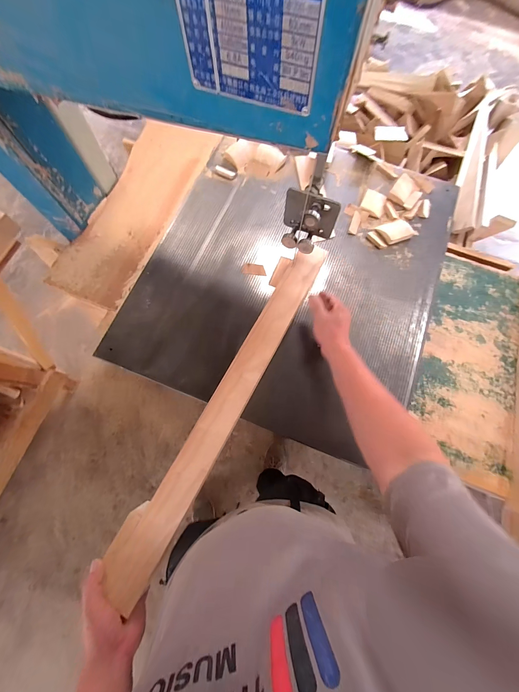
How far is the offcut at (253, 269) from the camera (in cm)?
64.7
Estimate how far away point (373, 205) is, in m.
0.694
